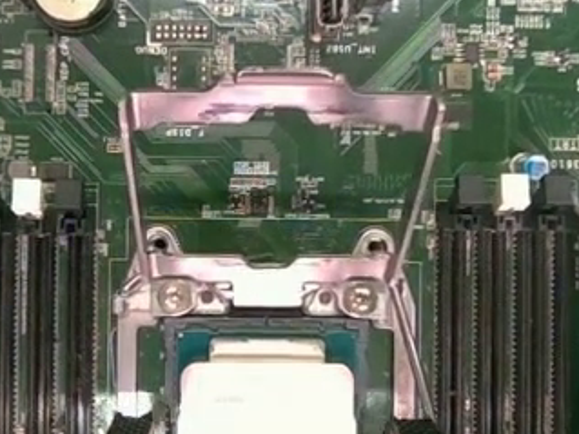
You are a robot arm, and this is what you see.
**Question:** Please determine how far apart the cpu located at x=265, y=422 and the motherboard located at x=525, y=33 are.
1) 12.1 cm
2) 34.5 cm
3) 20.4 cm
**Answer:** 1

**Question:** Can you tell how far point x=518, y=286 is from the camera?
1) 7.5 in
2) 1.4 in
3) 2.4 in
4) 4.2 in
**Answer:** 1

